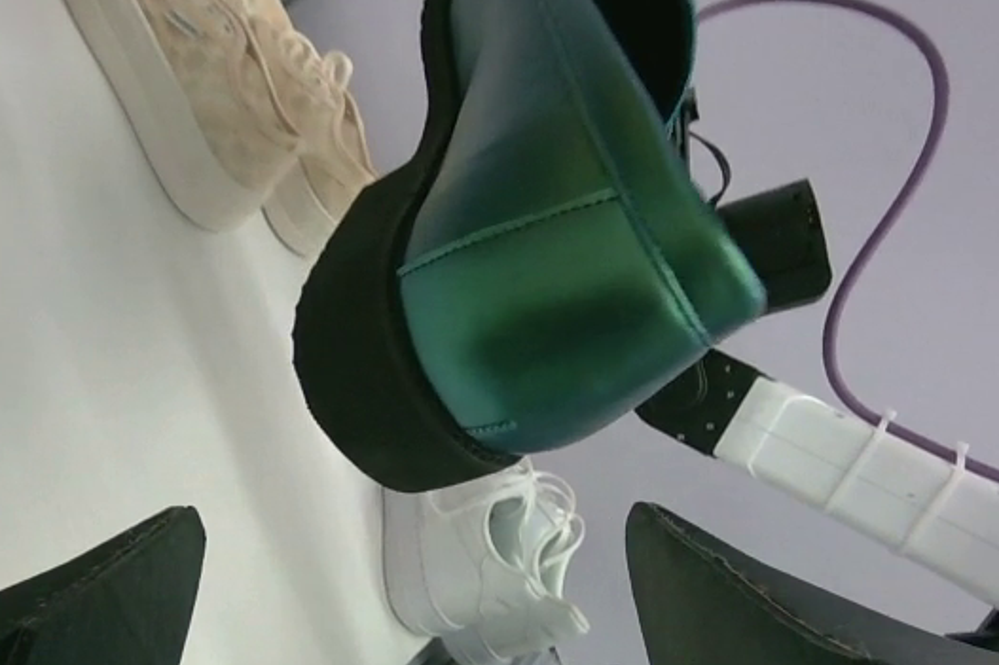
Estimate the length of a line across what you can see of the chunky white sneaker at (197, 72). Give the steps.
Physical size: about 10.2 cm
Edges: (126, 110), (257, 41)
Size in pixels = sqrt((257 - 126)^2 + (110 - 41)^2) = 148 px
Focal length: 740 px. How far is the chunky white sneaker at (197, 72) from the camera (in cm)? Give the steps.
Depth = focal length * physical size / size in pixels = 740 * 10.2 / 148 = 51.0 cm
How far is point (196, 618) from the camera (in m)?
0.402
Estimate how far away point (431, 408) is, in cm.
17.6
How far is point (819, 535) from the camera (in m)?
0.698
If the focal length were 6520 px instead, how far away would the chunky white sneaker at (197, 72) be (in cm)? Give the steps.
Depth = focal length * physical size / size in pixels = 6520 * 10.2 / 148 = 449.4 cm
